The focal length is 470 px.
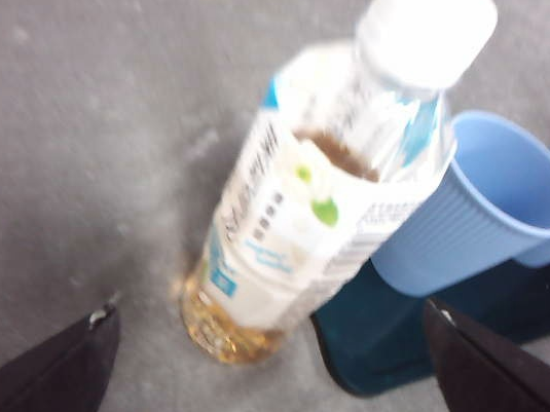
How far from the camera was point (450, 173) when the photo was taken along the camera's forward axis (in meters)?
0.241

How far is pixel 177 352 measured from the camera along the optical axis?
254 mm

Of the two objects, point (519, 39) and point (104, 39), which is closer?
point (104, 39)

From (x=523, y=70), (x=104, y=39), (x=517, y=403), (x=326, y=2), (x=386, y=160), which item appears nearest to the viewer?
(x=517, y=403)

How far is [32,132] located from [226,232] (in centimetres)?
18.9

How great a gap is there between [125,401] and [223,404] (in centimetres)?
4.9

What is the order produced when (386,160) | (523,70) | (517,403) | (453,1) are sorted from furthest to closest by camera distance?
(523,70)
(386,160)
(453,1)
(517,403)

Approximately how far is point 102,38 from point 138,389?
0.268m

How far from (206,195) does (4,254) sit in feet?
0.401

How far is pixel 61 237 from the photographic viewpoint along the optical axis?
26.9 centimetres

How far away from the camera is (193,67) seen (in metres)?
0.383

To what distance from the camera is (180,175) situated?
31.9 cm

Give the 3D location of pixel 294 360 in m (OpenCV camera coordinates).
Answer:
(0.011, 0.090, 0.273)

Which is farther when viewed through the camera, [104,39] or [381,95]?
[104,39]

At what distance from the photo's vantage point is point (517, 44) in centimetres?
59.1

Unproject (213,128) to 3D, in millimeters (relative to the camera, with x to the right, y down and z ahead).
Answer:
(-47, -58, 352)

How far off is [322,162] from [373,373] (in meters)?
0.191

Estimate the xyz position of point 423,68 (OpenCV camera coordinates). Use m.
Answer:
(0.037, -0.034, 0.116)

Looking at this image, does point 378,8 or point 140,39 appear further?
point 140,39

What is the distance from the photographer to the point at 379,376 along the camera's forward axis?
0.278 m

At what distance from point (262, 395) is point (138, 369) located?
68 mm

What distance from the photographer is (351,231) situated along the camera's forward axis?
0.147 meters

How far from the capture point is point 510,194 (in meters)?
0.293
